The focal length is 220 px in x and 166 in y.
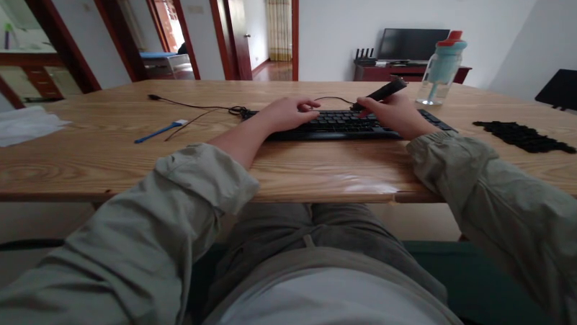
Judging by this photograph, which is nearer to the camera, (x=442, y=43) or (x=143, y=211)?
(x=143, y=211)

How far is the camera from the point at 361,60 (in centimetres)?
220.8

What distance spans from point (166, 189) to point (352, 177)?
0.223 meters

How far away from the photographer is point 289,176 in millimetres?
323

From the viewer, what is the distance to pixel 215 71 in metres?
2.555

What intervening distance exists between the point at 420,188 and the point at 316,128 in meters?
0.219

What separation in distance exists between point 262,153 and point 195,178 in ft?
0.507

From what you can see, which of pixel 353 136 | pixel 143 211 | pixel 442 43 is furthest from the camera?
pixel 442 43

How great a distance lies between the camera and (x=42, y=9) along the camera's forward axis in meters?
1.590

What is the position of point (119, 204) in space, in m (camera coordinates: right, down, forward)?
(-0.151, 0.046, 0.225)

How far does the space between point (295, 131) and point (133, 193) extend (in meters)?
0.270

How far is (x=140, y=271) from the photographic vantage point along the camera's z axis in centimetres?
20.6

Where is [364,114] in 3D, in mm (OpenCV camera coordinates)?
(137, -115, 376)

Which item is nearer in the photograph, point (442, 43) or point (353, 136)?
point (353, 136)

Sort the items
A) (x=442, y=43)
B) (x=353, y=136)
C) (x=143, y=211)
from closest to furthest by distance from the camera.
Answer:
(x=143, y=211), (x=353, y=136), (x=442, y=43)

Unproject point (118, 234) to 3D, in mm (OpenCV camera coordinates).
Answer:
(-137, 72, 208)

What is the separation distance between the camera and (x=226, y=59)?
8.117 feet

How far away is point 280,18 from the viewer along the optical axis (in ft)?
14.853

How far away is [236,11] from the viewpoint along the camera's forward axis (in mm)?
2192

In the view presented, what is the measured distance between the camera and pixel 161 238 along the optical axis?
0.736ft

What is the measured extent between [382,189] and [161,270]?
0.820 feet

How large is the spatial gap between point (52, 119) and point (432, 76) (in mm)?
934
